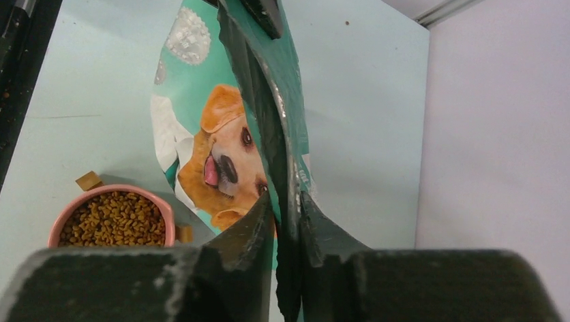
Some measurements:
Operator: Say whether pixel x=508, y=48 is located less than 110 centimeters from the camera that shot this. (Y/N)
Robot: Y
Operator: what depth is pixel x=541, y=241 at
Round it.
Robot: 46 centimeters
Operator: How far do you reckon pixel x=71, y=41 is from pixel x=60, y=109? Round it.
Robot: 9 centimeters
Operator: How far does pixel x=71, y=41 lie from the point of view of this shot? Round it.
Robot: 38 centimeters
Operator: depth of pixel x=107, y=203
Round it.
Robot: 34 centimeters
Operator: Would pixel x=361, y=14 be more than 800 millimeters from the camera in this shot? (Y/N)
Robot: N
